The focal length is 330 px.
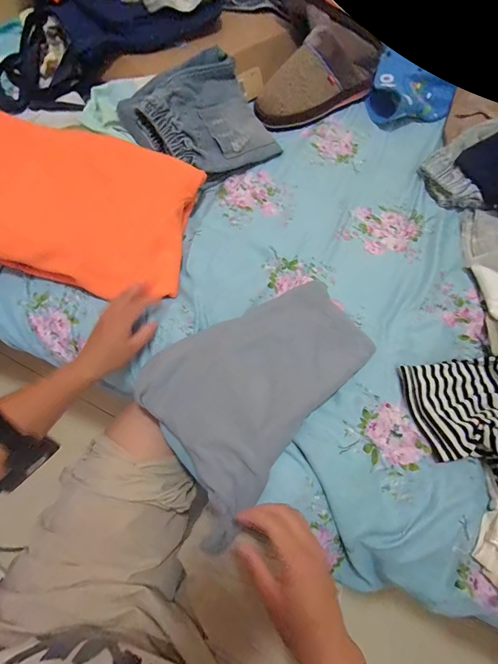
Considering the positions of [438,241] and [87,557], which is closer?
[87,557]

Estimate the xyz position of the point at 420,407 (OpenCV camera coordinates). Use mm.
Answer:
(239, 106, 455)

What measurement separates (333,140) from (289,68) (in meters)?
0.154

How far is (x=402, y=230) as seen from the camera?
0.596 m

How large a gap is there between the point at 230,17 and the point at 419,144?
1.502 ft

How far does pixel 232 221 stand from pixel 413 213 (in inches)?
13.27

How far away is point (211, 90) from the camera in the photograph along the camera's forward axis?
0.600m

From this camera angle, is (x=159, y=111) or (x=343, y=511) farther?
(x=159, y=111)

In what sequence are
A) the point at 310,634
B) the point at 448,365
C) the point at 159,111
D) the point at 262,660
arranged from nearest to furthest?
the point at 310,634, the point at 262,660, the point at 448,365, the point at 159,111

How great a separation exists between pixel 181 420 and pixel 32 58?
30.80 inches

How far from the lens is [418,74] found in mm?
702

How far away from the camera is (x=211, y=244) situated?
543mm

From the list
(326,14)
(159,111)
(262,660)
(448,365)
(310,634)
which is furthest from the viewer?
(326,14)

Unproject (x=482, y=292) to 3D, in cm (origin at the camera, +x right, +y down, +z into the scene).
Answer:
(38.4, -6.5, 54.0)

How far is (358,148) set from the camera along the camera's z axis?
0.669 meters

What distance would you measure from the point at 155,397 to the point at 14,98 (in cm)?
71.4

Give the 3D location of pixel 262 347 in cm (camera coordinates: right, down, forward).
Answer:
(1.7, 2.1, 42.4)

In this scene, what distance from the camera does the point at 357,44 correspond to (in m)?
0.698

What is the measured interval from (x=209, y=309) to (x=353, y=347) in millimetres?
213

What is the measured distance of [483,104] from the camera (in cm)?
64.6

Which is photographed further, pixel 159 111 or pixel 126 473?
pixel 159 111

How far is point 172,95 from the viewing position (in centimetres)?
55.3

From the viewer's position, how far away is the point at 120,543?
0.380 metres
